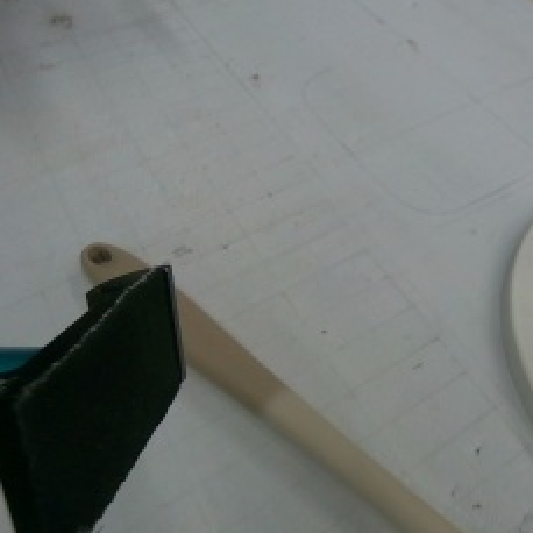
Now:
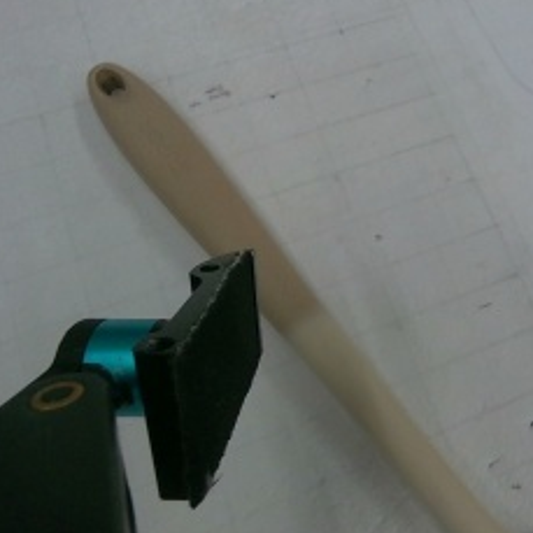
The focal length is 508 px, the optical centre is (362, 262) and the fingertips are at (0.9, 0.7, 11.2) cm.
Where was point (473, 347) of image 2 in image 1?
[416, 400]
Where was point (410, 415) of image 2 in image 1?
[377, 464]
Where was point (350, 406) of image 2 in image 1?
[325, 463]
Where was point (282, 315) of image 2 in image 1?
[253, 398]
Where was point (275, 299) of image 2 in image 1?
[245, 386]
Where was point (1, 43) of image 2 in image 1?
[7, 246]
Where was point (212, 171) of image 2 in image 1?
[186, 302]
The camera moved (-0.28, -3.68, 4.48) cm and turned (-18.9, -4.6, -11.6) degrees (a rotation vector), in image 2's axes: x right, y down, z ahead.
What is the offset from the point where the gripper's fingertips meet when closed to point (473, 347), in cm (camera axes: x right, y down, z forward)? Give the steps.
Same point in image 1: (416, 400)
Lens distortion: small
With the camera's turn undone = (416, 400) rotated by (18.9, 4.6, 11.6) degrees = (444, 243)
Disparity in y = 243 - 347 = -104 px
Pixels from centre = 243 - 262 = -19 px
Depth = (focal length * move down - pixels from centre * move ahead) / disparity = (508 * (-3.68) - (-19) * 4.48) / (-104) = (-1869.44 - (-85.12)) / (-104) = -1784.32 / (-104) = 17.2 cm
Right of the camera = (x - centre x) * depth / focal length = (473 - 362) * 17.2 / 508 = 3.8 cm
Down from the camera = (y - centre y) * depth / focal length = (347 - 262) * 17.2 / 508 = 2.9 cm
From the fingertips = (right, down, depth) - fingertips = (3.8, 2.9, 17.2) - (0.9, 0.7, 11.2) = (2.9, 2.2, 6.0) cm
If I closed now, would that point be between the fingertips? no
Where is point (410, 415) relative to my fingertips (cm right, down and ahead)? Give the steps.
Same point in image 1: (377, 464)
Lens distortion: small
With the camera's turn undone = (377, 464) rotated by (18.9, 4.6, 11.6) degrees = (394, 291)
Disparity in y = 291 - 415 = -124 px
Pixels from centre = 291 - 262 = 29 px
Depth = (focal length * move down - pixels from centre * move ahead) / disparity = (508 * (-3.68) - 29 * 4.48) / (-124) = (-1869.44 - 129.92) / (-124) = -1999.36 / (-124) = 16.1 cm
Right of the camera = (x - centre x) * depth / focal length = (410 - 362) * 16.1 / 508 = 1.5 cm
Down from the camera = (y - centre y) * depth / focal length = (415 - 262) * 16.1 / 508 = 4.8 cm
From the fingertips = (right, down, depth) - fingertips = (1.5, 4.8, 16.1) - (0.9, 0.7, 11.2) = (0.6, 4.1, 4.9) cm
If I closed now, would that point be between the fingertips? no
